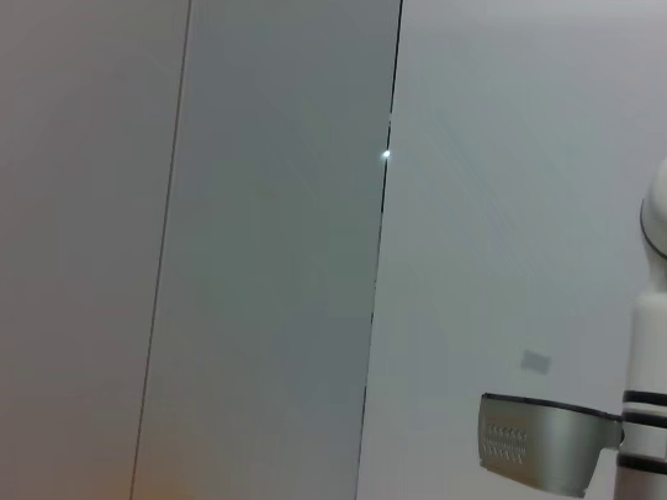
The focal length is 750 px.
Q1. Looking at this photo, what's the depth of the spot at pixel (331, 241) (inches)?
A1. Around 32.3 inches.

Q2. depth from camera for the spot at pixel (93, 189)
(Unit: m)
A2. Around 0.506 metres.

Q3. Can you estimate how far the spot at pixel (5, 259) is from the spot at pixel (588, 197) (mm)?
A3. Around 620 millimetres.

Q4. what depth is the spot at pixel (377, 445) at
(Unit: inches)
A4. Around 35.5 inches.

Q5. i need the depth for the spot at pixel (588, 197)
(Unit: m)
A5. Around 0.839 metres.

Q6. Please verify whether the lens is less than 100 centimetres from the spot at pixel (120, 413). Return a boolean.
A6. True

